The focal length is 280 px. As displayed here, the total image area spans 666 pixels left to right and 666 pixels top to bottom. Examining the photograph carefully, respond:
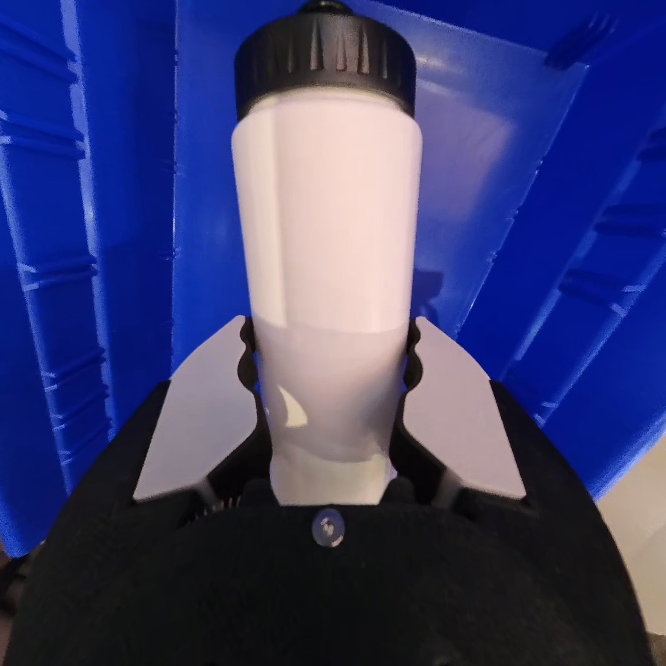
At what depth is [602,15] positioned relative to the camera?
100 millimetres

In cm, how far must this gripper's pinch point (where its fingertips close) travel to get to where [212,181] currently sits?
10.0

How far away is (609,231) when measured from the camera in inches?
3.88

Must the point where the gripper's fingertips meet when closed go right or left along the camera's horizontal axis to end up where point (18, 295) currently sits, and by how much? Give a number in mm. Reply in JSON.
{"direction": "left", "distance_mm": 110}

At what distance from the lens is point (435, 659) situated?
0.122ft

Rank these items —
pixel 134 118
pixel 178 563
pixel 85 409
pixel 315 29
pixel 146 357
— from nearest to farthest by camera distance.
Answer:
1. pixel 178 563
2. pixel 315 29
3. pixel 134 118
4. pixel 85 409
5. pixel 146 357

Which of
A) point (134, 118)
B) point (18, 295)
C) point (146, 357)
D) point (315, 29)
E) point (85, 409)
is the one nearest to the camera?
point (315, 29)

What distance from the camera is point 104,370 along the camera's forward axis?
0.476 feet

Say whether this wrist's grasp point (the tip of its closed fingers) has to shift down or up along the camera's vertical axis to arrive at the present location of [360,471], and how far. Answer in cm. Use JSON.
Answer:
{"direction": "down", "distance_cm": 7.0}

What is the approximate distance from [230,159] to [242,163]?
0.250 feet

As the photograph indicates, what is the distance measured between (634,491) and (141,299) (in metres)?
0.378

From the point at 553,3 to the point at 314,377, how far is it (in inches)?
6.41

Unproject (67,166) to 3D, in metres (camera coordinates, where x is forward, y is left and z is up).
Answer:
(0.102, 0.097, 0.061)

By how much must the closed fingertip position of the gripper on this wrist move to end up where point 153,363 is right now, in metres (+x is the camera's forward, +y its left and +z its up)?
(0.037, 0.116, -0.026)

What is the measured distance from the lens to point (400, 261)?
0.097 m

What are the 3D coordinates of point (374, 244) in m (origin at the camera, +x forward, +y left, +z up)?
(0.089, -0.013, 0.028)

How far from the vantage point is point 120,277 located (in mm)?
137

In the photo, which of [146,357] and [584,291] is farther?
[146,357]

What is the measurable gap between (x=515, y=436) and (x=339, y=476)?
81mm

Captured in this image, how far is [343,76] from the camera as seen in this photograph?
74 millimetres

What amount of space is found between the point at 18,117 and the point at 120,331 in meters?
0.091

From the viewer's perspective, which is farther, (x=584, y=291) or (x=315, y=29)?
(x=584, y=291)

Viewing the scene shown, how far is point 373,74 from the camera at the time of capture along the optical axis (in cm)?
7.6

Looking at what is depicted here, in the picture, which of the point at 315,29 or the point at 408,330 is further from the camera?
the point at 408,330

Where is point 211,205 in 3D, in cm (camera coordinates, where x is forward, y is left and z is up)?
(15.8, 6.9, 7.2)

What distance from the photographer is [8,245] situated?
0.093 m

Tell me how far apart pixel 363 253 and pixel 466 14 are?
0.387ft
